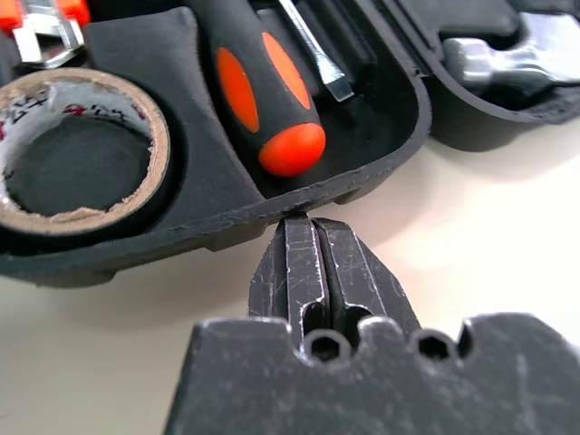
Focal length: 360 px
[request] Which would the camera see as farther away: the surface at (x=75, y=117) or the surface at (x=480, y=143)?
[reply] the surface at (x=480, y=143)
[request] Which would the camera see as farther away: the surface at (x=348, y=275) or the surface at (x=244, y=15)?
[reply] the surface at (x=244, y=15)
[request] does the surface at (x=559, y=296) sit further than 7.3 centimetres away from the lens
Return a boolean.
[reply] true
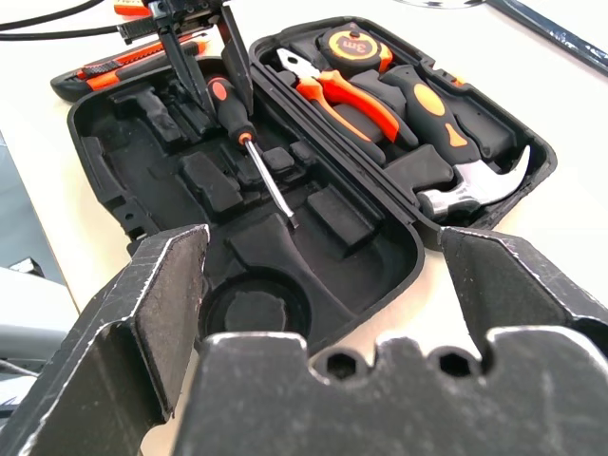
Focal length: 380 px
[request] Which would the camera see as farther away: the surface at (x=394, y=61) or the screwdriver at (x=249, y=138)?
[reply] the surface at (x=394, y=61)
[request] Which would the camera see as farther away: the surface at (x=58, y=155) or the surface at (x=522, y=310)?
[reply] the surface at (x=58, y=155)
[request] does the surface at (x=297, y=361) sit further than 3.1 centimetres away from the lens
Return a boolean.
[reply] true
